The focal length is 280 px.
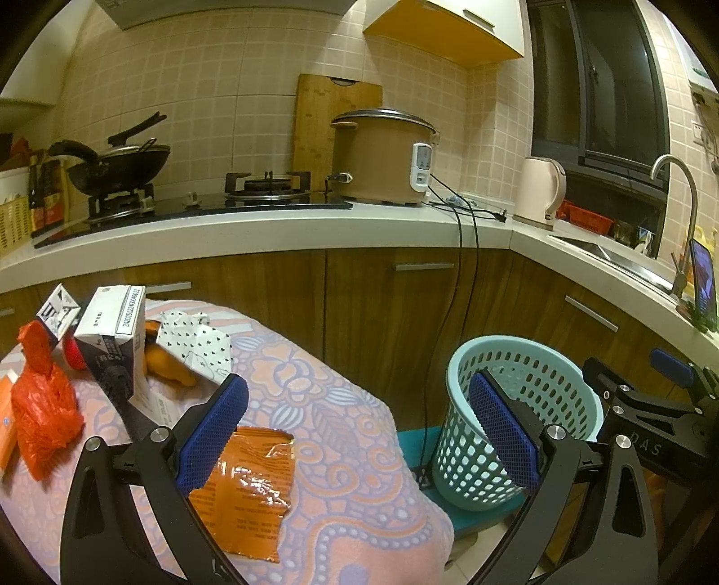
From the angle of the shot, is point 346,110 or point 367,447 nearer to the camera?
point 367,447

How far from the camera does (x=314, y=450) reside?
7.47 inches

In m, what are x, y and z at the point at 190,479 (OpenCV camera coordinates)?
(-0.049, 0.052, 0.056)

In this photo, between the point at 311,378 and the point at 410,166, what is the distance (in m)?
0.53

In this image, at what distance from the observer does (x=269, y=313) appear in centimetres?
46.4

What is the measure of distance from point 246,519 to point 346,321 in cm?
42.6

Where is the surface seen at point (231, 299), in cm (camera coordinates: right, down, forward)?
(-21.2, 0.1, 42.5)

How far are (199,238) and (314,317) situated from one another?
24.7cm

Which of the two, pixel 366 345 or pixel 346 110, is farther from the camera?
pixel 346 110

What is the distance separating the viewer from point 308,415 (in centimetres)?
22.1

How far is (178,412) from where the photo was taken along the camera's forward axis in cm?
19.0

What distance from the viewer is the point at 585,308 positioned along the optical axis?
0.41 meters

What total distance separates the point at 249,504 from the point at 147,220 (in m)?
0.48

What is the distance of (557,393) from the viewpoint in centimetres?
38.7

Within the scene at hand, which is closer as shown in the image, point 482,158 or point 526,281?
point 526,281

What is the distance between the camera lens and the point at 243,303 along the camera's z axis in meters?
0.44

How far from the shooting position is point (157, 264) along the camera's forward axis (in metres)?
0.35

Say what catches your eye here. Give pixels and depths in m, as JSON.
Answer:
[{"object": "floral fleece cloth", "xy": [342, 405], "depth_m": 0.235}, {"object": "flat orange foil wrapper", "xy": [245, 488], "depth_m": 0.135}]
